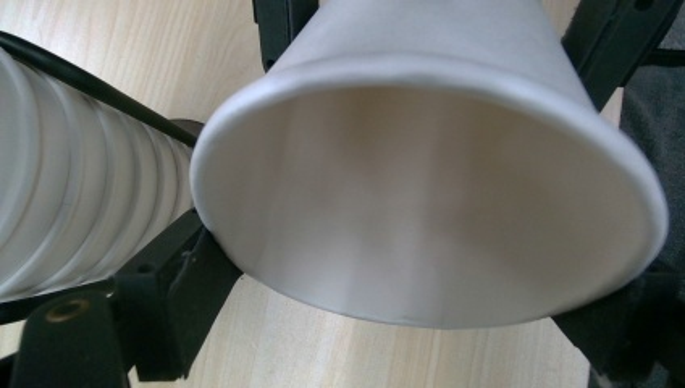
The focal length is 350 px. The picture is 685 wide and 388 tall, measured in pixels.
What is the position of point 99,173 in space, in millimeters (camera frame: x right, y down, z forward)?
(-84, -7, 120)

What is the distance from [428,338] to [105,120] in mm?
193

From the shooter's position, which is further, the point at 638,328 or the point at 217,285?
the point at 217,285

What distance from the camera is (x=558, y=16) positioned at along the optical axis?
0.22 meters

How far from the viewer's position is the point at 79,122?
11.6 centimetres

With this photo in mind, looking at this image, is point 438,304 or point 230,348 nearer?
point 438,304

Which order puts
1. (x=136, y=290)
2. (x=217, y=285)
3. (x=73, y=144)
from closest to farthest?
1. (x=136, y=290)
2. (x=217, y=285)
3. (x=73, y=144)

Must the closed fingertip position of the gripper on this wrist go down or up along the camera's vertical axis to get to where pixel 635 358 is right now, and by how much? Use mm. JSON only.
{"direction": "down", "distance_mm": 23}

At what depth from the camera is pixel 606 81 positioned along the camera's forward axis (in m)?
0.07

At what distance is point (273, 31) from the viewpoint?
90mm

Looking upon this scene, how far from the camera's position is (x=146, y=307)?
0.06 meters

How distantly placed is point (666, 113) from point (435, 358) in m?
0.26

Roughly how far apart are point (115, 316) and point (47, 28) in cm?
31.4

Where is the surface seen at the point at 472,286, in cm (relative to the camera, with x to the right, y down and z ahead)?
(3.3, 2.3, 8.7)

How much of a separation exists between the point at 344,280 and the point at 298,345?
139 millimetres

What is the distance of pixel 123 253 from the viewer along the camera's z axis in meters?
0.14

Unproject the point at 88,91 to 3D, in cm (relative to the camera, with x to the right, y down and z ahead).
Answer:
(-8.7, -3.5, 11.9)

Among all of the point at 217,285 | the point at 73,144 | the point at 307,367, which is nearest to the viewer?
the point at 217,285

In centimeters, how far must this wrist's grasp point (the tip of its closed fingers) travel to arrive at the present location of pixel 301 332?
13.2

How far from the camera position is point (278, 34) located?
0.297ft

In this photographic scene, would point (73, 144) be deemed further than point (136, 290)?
Yes

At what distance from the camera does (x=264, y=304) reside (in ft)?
0.72

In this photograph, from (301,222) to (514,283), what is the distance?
52 mm

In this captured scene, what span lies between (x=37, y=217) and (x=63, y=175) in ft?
0.05

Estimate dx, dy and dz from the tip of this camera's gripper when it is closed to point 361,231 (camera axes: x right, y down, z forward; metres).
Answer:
(-0.005, 0.004, -0.018)

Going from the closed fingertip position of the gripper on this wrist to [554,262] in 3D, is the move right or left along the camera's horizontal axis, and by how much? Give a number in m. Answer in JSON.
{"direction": "right", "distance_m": 0.032}

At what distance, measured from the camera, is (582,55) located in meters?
0.07
